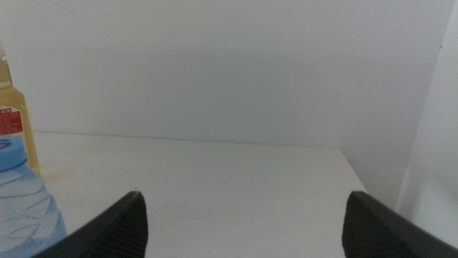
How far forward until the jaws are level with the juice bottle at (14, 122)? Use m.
0.282m
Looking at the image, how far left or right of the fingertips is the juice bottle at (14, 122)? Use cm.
left by 27.6cm
